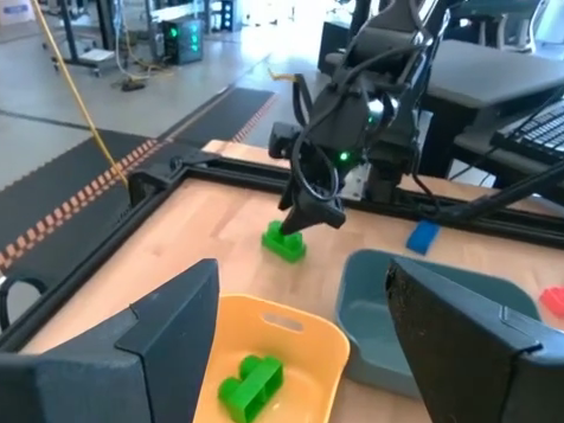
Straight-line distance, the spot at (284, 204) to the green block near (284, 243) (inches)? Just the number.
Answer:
2.3
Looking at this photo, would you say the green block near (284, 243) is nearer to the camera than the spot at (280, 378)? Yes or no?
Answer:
No
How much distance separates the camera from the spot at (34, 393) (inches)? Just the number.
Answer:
1.4
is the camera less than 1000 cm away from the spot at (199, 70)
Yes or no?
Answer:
Yes
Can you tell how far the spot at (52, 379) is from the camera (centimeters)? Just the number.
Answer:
3.8
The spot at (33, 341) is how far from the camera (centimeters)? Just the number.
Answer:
41.8
